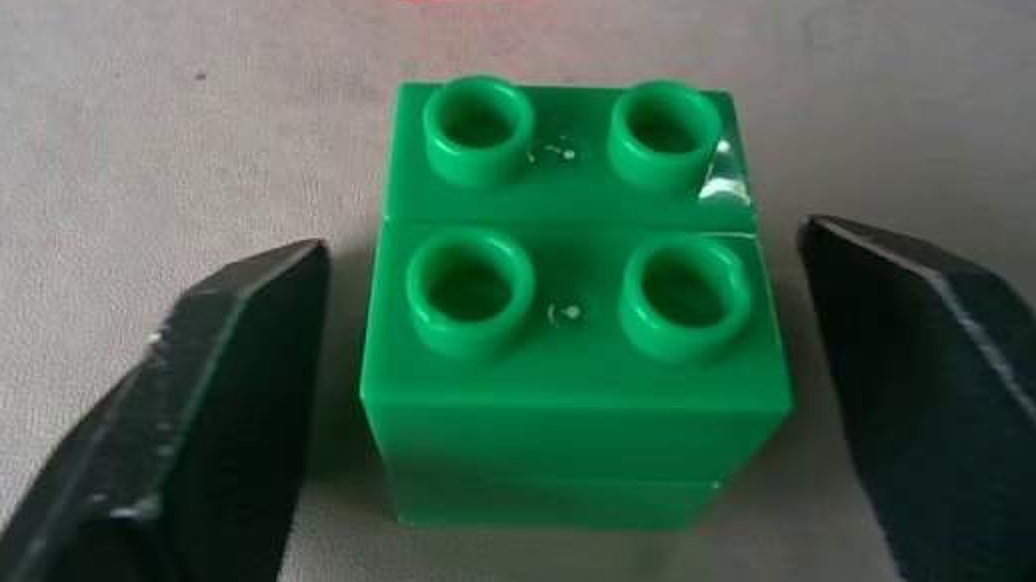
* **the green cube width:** 0.036 metres
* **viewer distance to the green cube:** 0.067 metres
